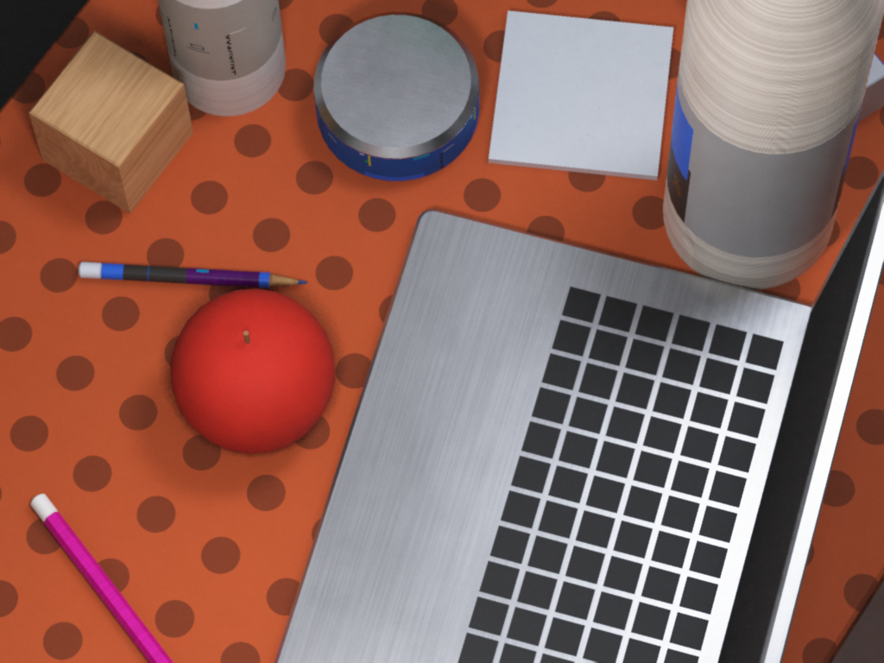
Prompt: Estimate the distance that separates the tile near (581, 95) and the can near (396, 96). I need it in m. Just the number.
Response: 0.10

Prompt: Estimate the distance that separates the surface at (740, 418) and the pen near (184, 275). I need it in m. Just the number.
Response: 0.29

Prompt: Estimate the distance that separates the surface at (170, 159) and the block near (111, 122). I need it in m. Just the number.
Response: 0.06

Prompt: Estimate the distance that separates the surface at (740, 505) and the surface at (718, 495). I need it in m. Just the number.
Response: 0.01

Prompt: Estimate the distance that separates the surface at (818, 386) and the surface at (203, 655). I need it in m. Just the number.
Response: 0.33

